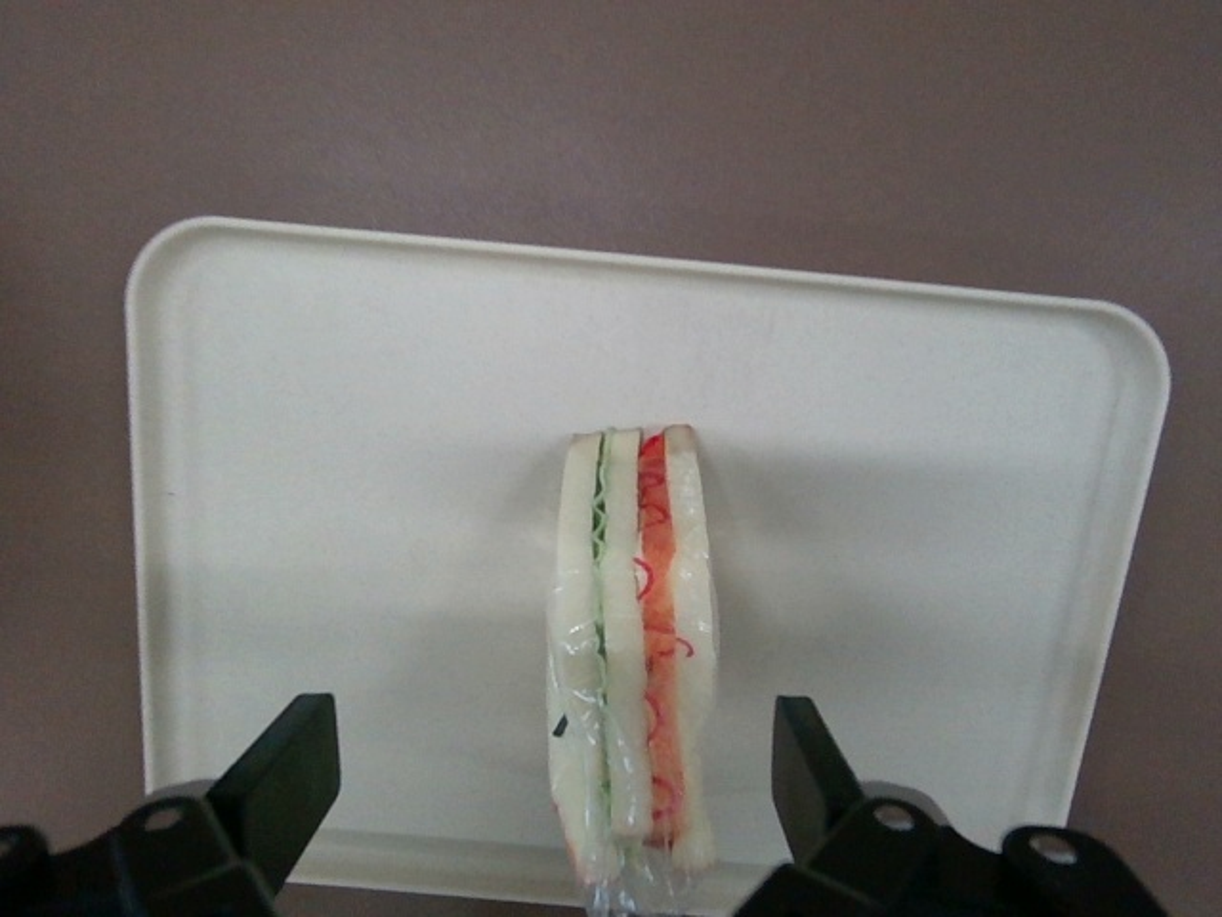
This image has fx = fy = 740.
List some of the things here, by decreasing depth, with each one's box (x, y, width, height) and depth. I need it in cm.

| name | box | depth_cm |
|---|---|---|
| white tray | [128, 220, 1041, 691] | 28.3 |
| wrapped sandwich | [548, 426, 168, 464] | 22.4 |

